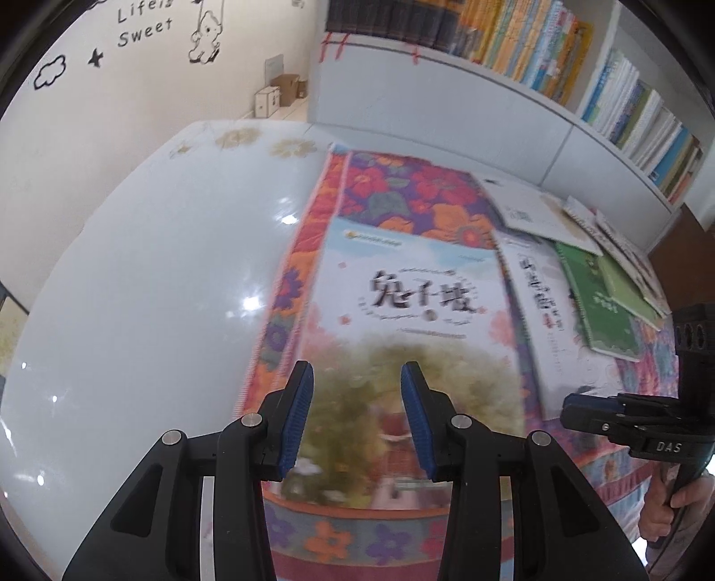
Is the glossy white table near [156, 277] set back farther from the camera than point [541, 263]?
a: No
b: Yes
a
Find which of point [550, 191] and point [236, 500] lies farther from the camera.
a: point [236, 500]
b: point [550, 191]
b
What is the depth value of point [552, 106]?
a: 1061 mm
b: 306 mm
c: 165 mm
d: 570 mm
b
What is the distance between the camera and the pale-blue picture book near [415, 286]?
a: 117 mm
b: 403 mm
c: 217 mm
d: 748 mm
c
